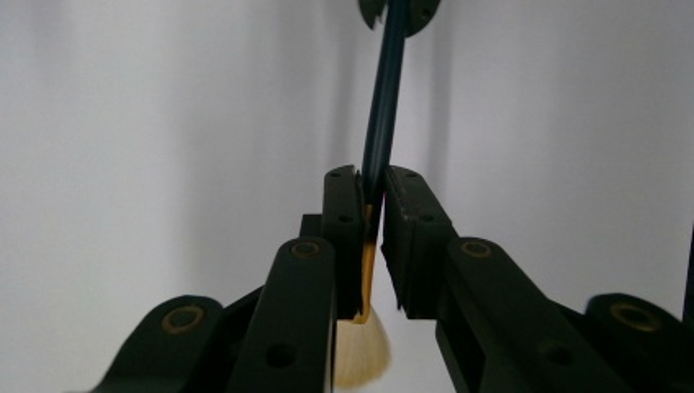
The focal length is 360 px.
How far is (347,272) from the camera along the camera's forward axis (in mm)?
76

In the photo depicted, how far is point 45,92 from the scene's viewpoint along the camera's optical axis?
0.17 m

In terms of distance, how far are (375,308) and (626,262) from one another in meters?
0.12

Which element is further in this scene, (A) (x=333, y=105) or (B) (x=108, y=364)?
(B) (x=108, y=364)

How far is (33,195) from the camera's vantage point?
0.599 ft

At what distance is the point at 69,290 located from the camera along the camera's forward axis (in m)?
0.19

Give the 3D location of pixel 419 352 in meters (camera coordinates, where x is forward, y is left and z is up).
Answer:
(0.174, -0.036, -0.077)

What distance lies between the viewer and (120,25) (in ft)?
0.55

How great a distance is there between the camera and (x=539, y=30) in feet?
0.50

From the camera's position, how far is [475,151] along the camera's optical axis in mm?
161

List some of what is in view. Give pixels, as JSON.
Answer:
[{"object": "thin dark brush", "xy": [383, 107]}]

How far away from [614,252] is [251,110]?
0.18 m

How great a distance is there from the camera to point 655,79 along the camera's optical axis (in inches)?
5.93

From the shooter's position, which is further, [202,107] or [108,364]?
[108,364]

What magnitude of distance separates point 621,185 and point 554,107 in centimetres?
4.6

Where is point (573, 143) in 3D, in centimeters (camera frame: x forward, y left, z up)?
(15.7, -10.1, 2.4)

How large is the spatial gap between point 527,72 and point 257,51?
12.1cm
